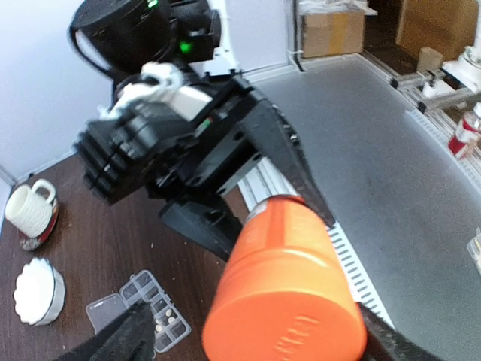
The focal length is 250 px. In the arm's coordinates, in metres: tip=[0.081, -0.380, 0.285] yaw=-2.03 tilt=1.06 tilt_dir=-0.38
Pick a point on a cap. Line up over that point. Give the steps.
Cap: pixel (289, 316)
Spot straight below the gripper: (249, 319)
Offset right in the picture: about 0.016 m
Offset up in the picture: about -0.003 m
Picture right, in the arm's axes = (cos(yaw), sin(yaw)) = (cos(-2.03), sin(-2.03)) = (-0.443, -0.896)
Picture up, in the arm's axes = (-sin(yaw), cos(yaw)) = (0.896, -0.443)
Move = offset right * picture right + offset up * picture up = 0.016 * (-0.443, -0.896) + (-0.003) * (0.896, -0.443) = (-0.010, -0.013) m
Goal = tip + move = (0.081, -0.380) + (-0.010, -0.013) = (0.071, -0.393) m
Distance to move = sqrt((-0.010)^2 + (-0.013)^2) = 0.016 m
Lined up before moving (within 0.02 m)? 0.016 < 0.02, so yes
